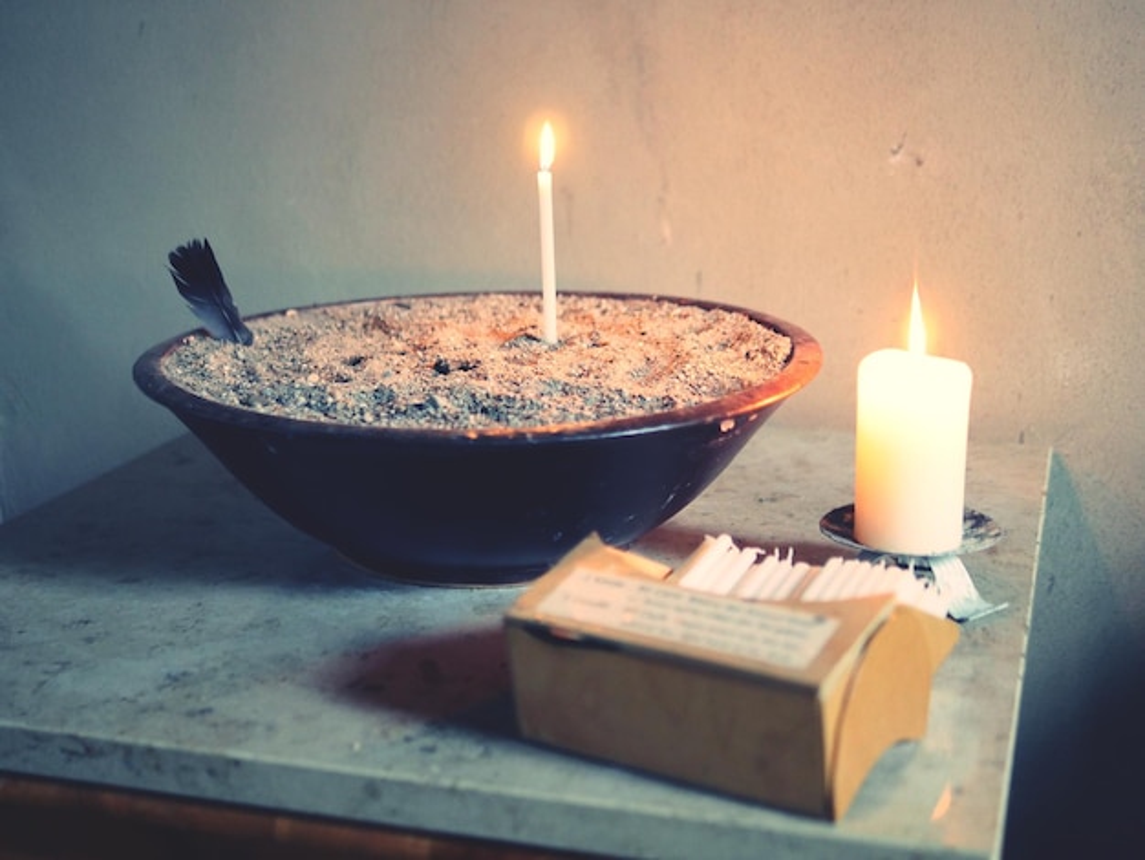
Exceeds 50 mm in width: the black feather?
No
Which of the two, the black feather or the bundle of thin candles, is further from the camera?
Ranking the black feather and the bundle of thin candles by depth, the farther comes out as the black feather.
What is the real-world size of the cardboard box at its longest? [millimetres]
The overall length of the cardboard box works out to 194 mm.
